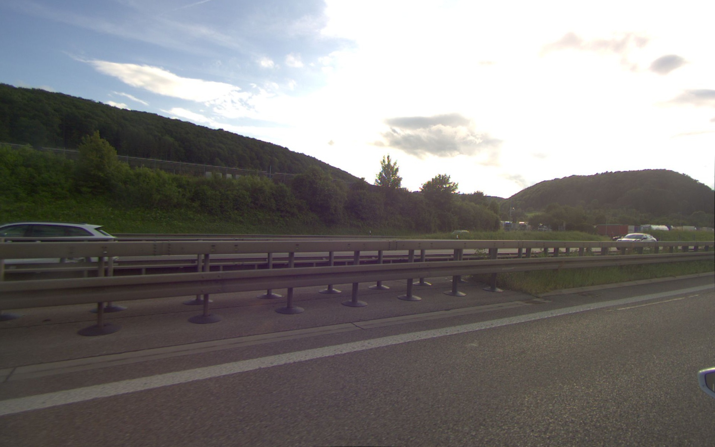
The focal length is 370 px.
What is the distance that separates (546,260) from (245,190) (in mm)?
34541

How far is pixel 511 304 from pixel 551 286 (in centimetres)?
262

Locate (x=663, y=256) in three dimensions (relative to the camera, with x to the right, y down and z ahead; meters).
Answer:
(11.32, 1.08, 13.68)

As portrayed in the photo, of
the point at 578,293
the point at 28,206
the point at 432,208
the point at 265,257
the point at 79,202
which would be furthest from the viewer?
the point at 432,208

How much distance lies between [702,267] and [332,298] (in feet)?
53.5

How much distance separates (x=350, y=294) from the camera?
7500 mm

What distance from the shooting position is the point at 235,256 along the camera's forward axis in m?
7.45

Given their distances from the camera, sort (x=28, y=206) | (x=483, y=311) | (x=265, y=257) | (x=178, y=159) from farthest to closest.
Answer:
1. (x=178, y=159)
2. (x=28, y=206)
3. (x=265, y=257)
4. (x=483, y=311)

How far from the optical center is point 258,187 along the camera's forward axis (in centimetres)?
4097

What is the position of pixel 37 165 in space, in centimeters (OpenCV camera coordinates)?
(-2740, -493, 3107)

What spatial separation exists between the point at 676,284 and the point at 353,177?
4656 centimetres

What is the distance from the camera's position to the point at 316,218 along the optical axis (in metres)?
44.3

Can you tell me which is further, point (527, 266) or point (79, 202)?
point (79, 202)

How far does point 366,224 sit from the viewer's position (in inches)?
1919

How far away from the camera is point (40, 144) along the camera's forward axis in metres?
34.6

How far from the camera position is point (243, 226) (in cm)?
3824

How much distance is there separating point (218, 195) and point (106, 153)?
33.1 ft

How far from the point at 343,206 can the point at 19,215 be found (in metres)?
31.7

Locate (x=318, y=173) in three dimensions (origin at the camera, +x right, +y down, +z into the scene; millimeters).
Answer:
(-5280, -6561, 46975)

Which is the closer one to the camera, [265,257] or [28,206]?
[265,257]

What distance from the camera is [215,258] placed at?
285 inches

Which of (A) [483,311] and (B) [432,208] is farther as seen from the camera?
(B) [432,208]

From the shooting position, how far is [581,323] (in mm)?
6080
